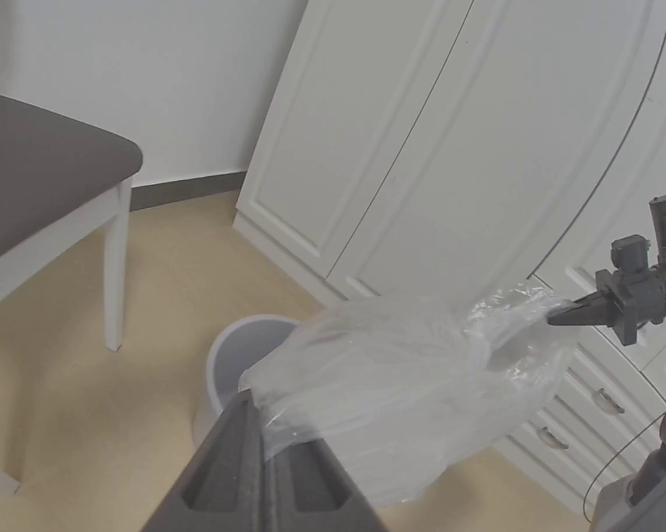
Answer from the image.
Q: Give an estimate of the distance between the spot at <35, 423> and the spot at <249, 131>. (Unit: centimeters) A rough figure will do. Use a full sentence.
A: From the spot at <35, 423> to the spot at <249, 131> it is 111 cm.
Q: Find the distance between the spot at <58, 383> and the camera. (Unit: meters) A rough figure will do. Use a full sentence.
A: The distance between the lens and the spot at <58, 383> is 0.39 m.
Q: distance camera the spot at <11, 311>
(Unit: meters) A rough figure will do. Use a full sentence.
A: In this image, the depth of the spot at <11, 311> is roughly 0.41 m.
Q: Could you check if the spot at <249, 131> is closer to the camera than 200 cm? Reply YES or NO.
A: YES.
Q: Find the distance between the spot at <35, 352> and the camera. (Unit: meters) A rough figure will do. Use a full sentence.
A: The range from the camera to the spot at <35, 352> is 0.40 m.
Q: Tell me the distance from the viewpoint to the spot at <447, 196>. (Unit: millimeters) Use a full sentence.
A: The depth of the spot at <447, 196> is 668 mm.
